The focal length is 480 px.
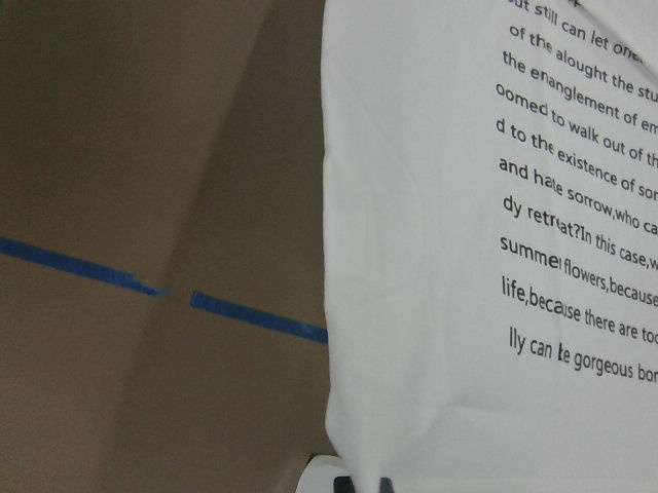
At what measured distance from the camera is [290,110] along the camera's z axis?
297 millimetres

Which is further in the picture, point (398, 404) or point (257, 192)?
point (257, 192)

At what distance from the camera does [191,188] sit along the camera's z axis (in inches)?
11.65

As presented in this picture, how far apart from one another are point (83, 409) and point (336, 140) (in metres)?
0.224

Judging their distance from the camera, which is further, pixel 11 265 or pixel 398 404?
pixel 11 265

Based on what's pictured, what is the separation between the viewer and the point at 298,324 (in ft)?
1.022

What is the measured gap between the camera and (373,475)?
0.568 ft

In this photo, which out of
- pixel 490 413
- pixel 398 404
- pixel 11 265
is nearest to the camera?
pixel 398 404

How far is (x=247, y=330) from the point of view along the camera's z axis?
30.6 cm

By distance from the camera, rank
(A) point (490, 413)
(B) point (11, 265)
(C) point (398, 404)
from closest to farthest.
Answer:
(C) point (398, 404) < (A) point (490, 413) < (B) point (11, 265)

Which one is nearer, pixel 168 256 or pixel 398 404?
pixel 398 404

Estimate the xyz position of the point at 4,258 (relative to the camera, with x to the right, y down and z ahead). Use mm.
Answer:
(-191, 5, 279)

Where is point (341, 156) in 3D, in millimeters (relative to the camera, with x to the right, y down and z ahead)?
(6, -44, 228)

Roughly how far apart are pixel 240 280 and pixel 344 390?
5.57 inches

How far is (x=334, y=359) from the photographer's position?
0.188m

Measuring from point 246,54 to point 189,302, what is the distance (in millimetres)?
156

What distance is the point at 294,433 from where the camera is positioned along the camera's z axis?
1.033 feet

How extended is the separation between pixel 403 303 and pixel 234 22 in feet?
0.645

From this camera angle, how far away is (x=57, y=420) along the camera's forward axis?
0.290m

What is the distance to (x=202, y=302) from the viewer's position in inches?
11.84

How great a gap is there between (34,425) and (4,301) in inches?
3.07

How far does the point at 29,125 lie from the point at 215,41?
4.75 inches

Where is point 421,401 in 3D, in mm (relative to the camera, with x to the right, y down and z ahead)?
(42, 71, 222)
